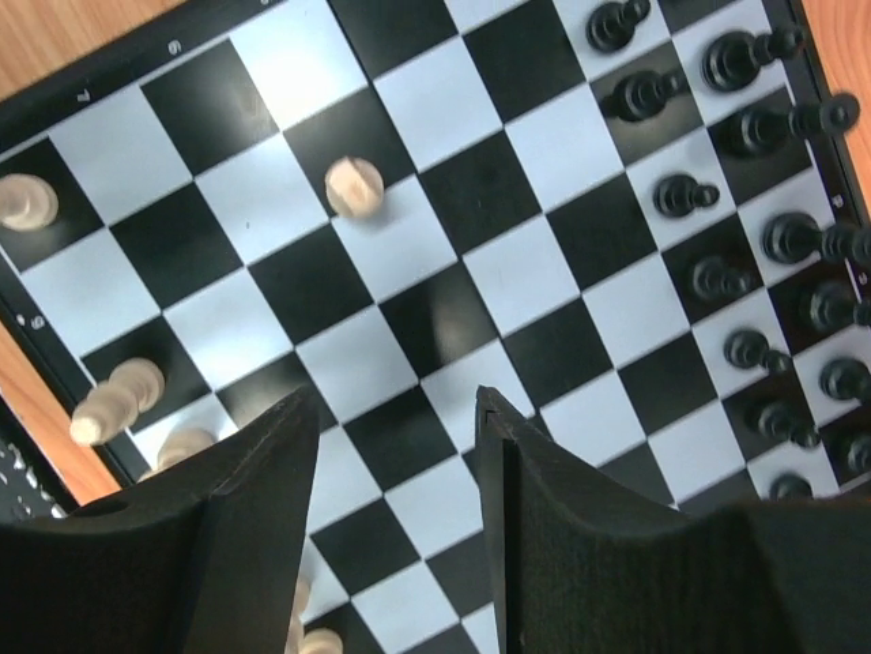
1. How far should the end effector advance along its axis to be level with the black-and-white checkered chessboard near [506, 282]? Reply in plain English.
Ignoring sideways offset, the black-and-white checkered chessboard near [506, 282] is ahead of the fingertips along the approach axis by 2.4 inches.
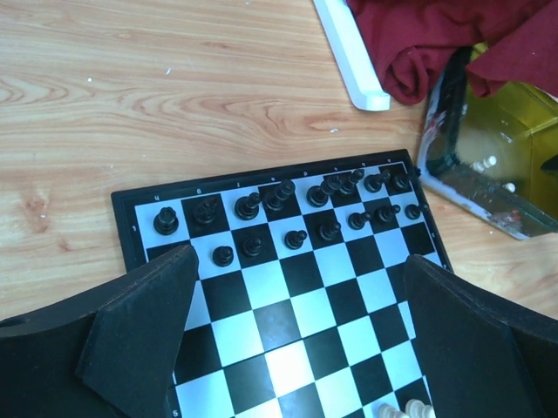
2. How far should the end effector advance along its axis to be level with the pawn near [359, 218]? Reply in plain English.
Ignoring sideways offset, the pawn near [359, 218] is ahead of the fingertips along the approach axis by 5.2 inches.
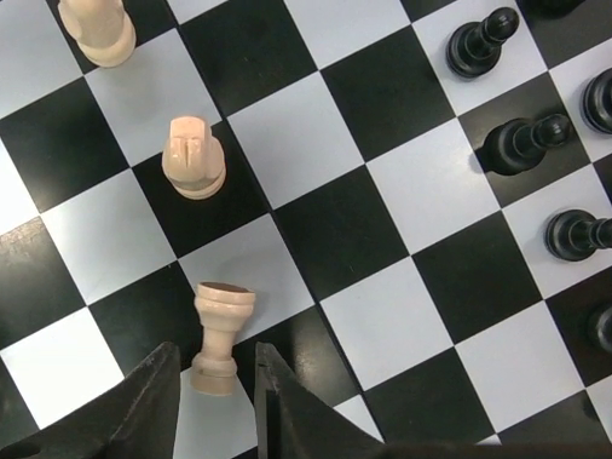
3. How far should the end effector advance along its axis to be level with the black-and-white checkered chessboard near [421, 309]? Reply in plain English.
Ignoring sideways offset, the black-and-white checkered chessboard near [421, 309] is ahead of the fingertips along the approach axis by 0.7 inches.
